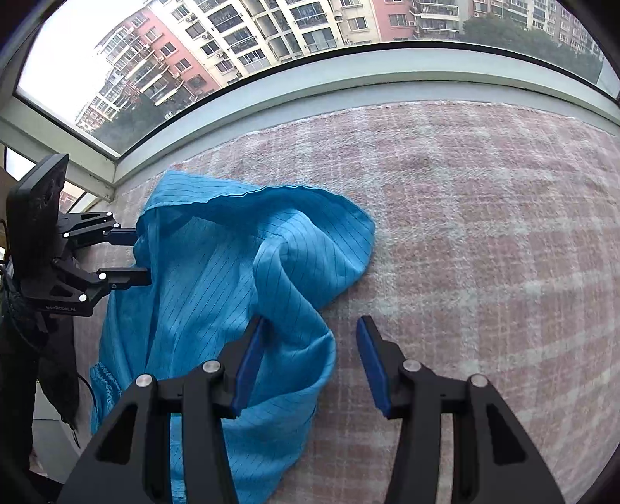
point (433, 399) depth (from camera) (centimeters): 5.6
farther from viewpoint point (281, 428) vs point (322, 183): point (322, 183)
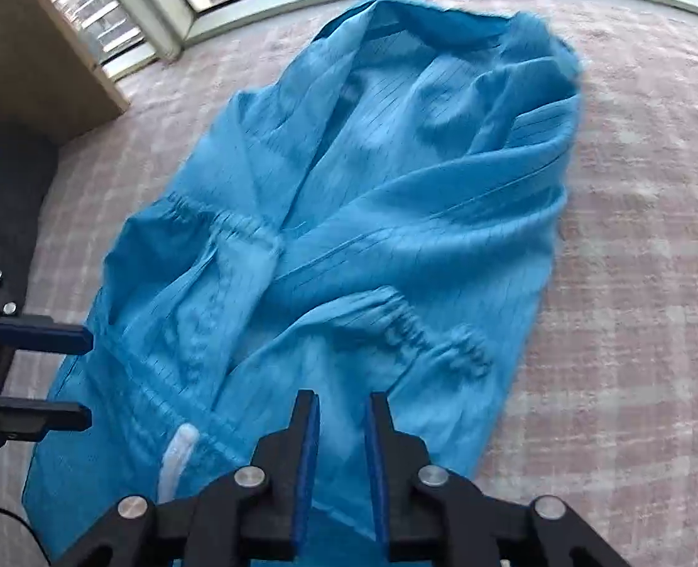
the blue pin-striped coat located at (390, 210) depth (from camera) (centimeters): 16.6
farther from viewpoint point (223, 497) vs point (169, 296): point (169, 296)
